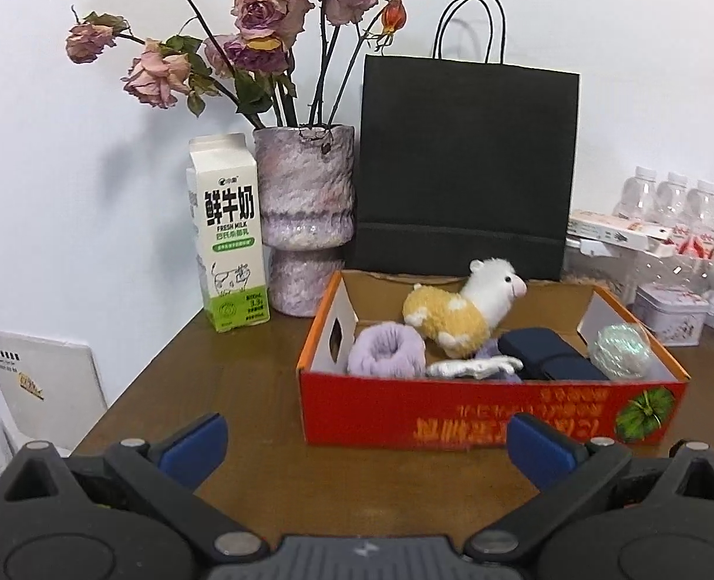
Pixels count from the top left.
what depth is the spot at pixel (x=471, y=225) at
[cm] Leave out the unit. 50.2
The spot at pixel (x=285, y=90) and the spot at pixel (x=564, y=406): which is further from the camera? spot at pixel (x=285, y=90)
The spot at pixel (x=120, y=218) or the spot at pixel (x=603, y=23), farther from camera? spot at pixel (x=120, y=218)
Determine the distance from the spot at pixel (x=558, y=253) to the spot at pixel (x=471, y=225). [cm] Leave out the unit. 11.4
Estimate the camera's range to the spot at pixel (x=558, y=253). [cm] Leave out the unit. 49.1
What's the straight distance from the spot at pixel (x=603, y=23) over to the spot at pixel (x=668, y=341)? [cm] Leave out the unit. 46.5
